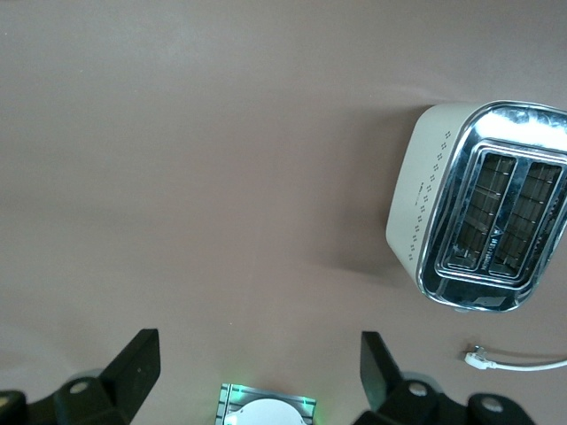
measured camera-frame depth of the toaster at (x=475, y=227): 0.418 m
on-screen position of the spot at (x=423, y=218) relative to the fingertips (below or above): Above
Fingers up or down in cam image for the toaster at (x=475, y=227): Up
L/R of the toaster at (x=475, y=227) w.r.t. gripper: Right
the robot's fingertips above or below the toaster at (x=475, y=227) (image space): Below
